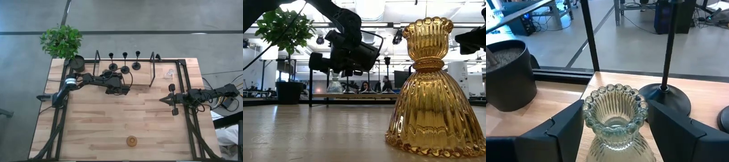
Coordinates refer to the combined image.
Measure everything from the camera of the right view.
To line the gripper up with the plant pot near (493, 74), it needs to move 173 mm to the left.
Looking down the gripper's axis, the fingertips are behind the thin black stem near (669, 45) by 49 mm.
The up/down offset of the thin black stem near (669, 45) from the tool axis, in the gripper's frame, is 37 mm up.
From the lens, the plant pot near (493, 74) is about 224 mm away.
